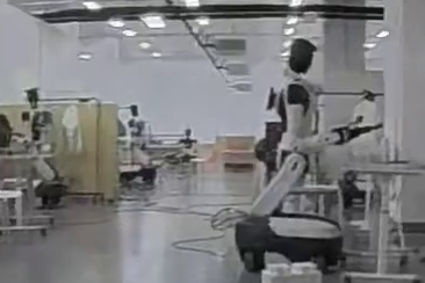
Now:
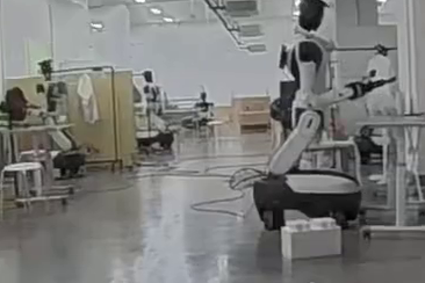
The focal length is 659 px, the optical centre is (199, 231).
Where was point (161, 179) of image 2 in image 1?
[142, 214]
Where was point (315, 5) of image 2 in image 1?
[304, 47]
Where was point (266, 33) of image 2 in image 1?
[254, 73]
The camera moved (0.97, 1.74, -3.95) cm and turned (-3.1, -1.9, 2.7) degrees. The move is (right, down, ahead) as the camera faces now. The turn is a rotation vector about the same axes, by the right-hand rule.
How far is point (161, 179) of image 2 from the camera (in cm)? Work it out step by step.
Match in image 1: (142, 214)
Lens distortion: small
Corrected for the turn = (142, 214) rotated by (3.1, 1.9, -2.7) degrees = (162, 181)
Disparity in y = 181 - 179 = 2 px, too small to triangulate
Estimated depth ≈ 711.1 cm
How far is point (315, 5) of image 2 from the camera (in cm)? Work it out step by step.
Match in image 1: (304, 47)
Lens distortion: too large to triangulate
Estimated depth ≈ 419.9 cm
